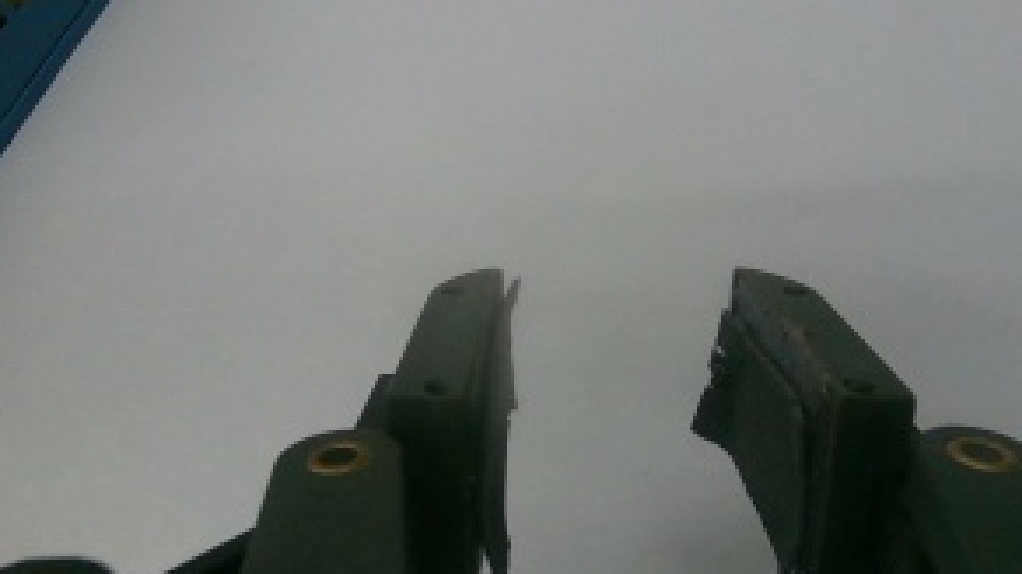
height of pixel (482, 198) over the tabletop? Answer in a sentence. It's 0 millimetres up.
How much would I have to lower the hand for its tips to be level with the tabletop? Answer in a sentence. The drop is 40 millimetres.
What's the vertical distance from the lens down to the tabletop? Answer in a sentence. It's 134 millimetres up.
